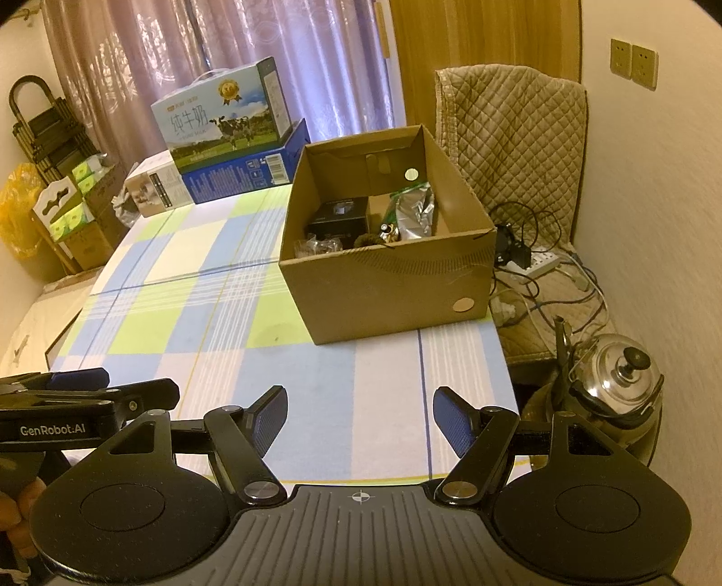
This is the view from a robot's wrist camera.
The distance from the camera to the black case at (339, 219) is 44 cm.
The distance from the camera to the silver pouch at (415, 210) is 51 cm.
The distance from the camera to the spot at (311, 163) is 56 cm.
The distance from the camera to the kettle at (618, 379) is 44 cm.
